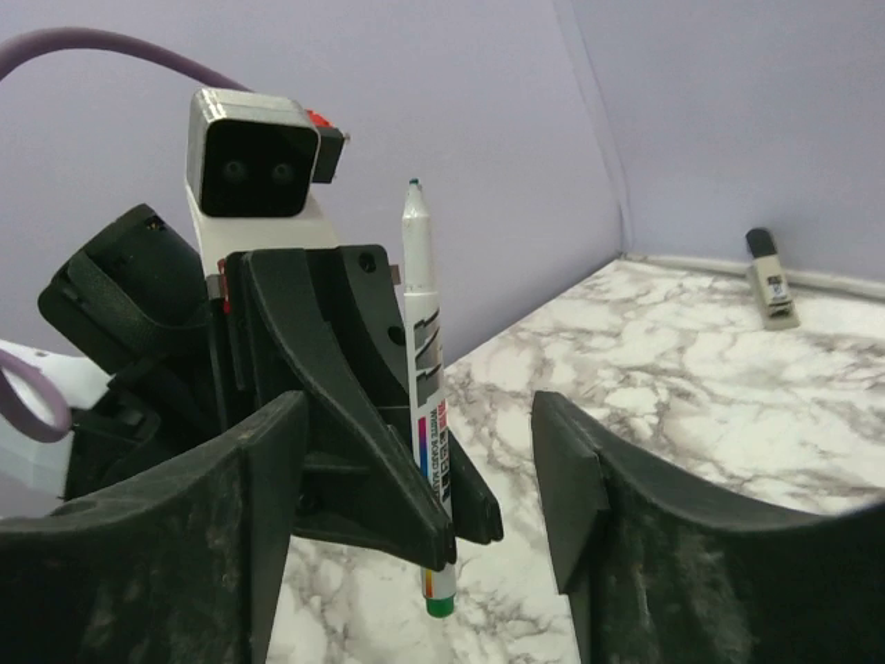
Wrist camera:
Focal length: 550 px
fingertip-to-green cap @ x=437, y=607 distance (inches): 2.6
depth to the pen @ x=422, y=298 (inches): 5.9
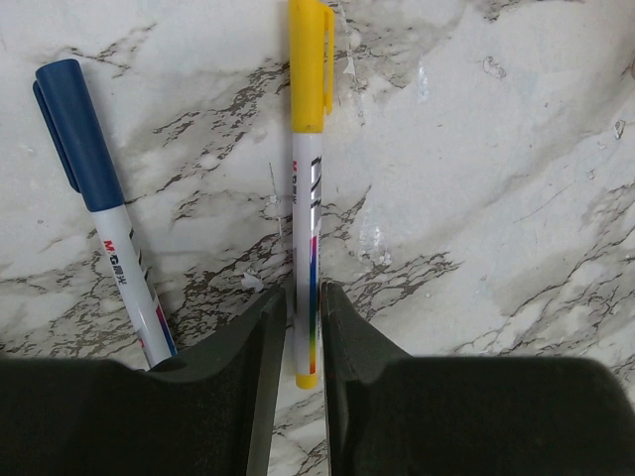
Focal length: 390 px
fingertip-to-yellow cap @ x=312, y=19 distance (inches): 3.6
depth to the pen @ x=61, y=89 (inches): 4.2
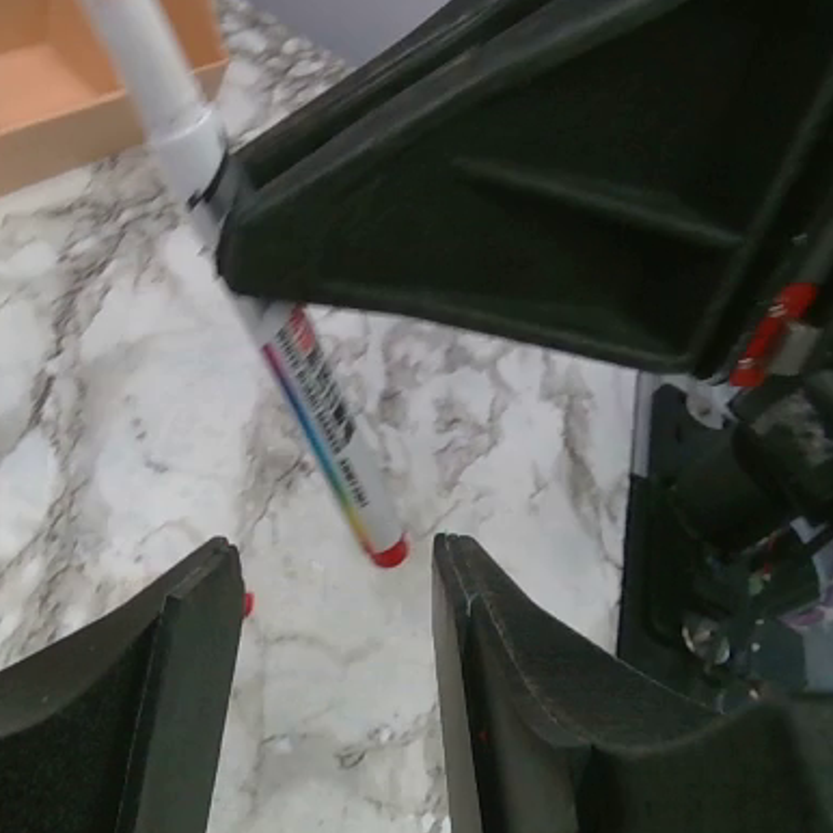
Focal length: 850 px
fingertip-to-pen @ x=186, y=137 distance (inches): 2.9
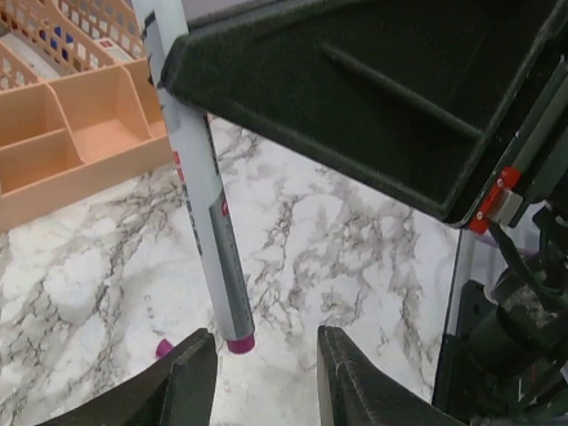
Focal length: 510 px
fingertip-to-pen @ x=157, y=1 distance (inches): 3.6
